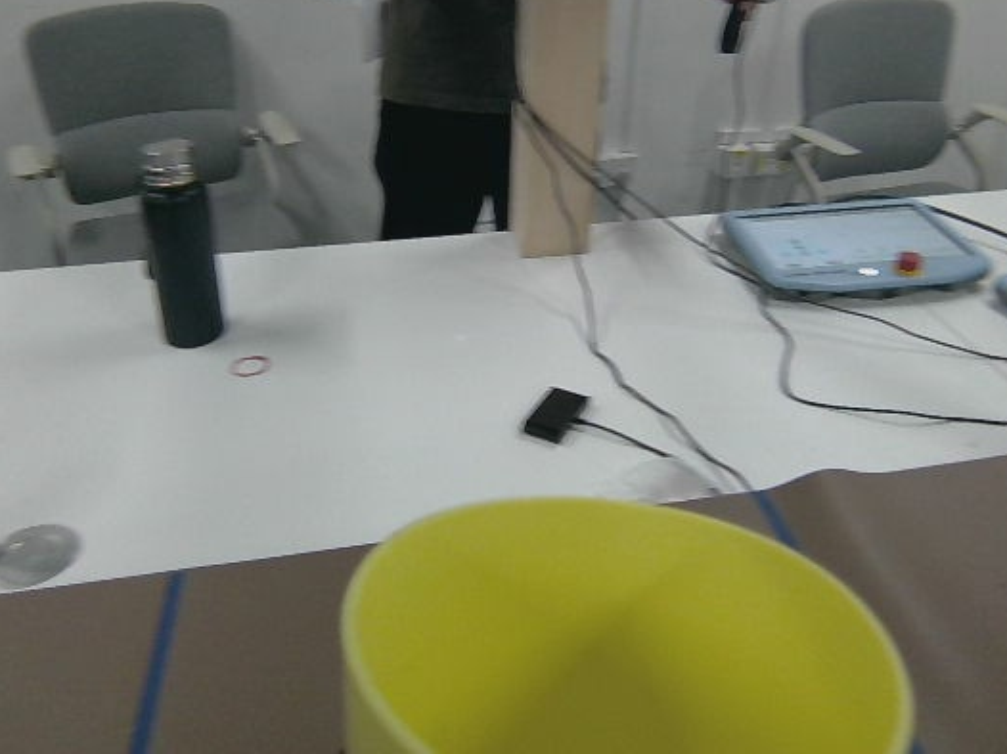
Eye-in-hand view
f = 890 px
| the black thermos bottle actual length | 22.8 cm |
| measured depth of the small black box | 88.4 cm |
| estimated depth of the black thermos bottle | 93.1 cm |
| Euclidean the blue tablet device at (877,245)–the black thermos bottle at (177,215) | 86.1 cm |
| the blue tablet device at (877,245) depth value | 116.3 cm |
